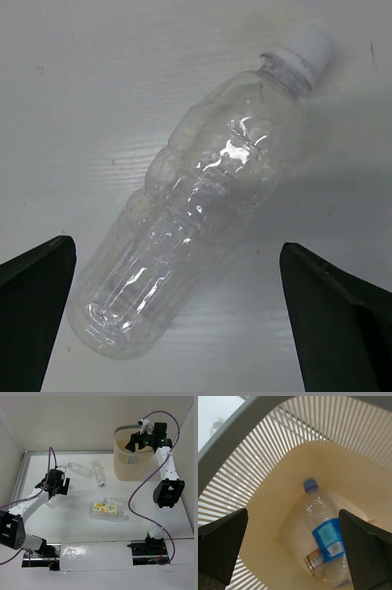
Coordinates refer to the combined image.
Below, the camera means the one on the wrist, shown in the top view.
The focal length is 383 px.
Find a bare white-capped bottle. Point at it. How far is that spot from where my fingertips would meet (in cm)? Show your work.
Where the fingertips would meet: at (175, 248), depth ≈ 14.9 cm
Bare white-capped bottle: at (191, 212), depth ≈ 20.3 cm
Forward = object depth - fingertip depth = 20.3 - 14.9 = 5.4 cm
Right of the fingertips ≈ 0.6 cm
Down from the fingertips ≈ -1.3 cm
Distance = √(forward² + right² + down²) = √(5.4² + 0.6² + (-1.3)²) = 5.6 cm
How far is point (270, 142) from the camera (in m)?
0.19
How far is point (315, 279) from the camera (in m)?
0.11
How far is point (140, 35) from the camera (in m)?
0.25
